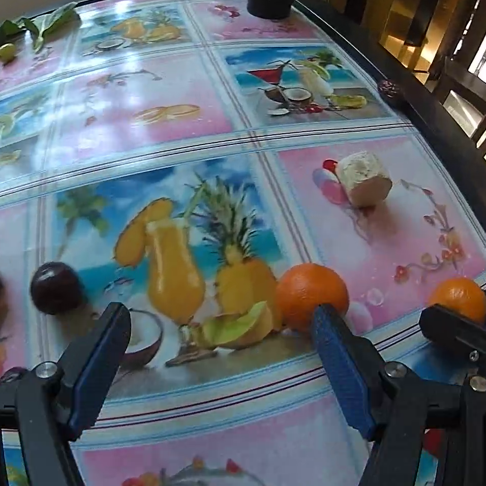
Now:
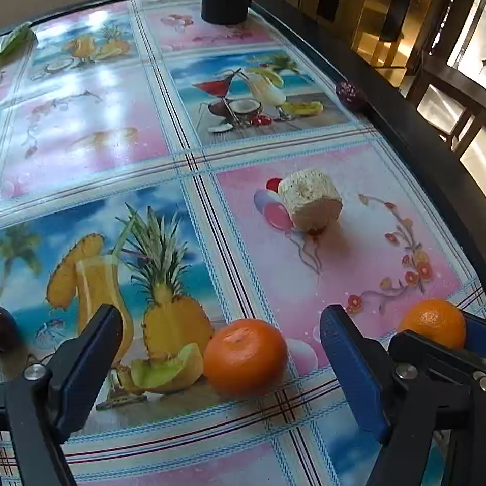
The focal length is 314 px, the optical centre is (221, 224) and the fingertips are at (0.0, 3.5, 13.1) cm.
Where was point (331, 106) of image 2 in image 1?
[373, 101]
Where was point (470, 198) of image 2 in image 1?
out of view
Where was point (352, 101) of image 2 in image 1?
[392, 98]
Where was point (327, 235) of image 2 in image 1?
[376, 212]
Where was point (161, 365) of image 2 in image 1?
[233, 321]
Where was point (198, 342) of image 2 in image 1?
[267, 300]
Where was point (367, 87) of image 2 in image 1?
[405, 86]
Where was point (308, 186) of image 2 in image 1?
[366, 165]
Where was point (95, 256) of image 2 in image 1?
[166, 218]
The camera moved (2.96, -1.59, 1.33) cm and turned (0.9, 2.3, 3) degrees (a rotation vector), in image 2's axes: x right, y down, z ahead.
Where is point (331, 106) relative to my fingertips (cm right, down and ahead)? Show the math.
Match in image 1: (373, 101)
Lens distortion: too large to triangulate
Depth ≈ 23.5 cm
Right of the camera ≈ 9.1 cm
Down from the camera ≈ -9.7 cm
Offset = (right, down, depth) - fingertips = (9.1, -9.7, 23.5) - (0.0, 3.5, 13.1) = (9.1, -13.2, 10.4) cm
Is that point where the fingertips would close? no
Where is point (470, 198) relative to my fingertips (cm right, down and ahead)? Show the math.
Match in image 1: out of view, so can't triangulate
Depth ≈ 18.2 cm
Right of the camera ≈ 18.9 cm
Down from the camera ≈ -2.0 cm
Offset = (right, down, depth) - fingertips = (18.9, -2.0, 18.2) - (0.0, 3.5, 13.1) = (18.9, -5.5, 5.1) cm
Is that point where the fingertips would close? no
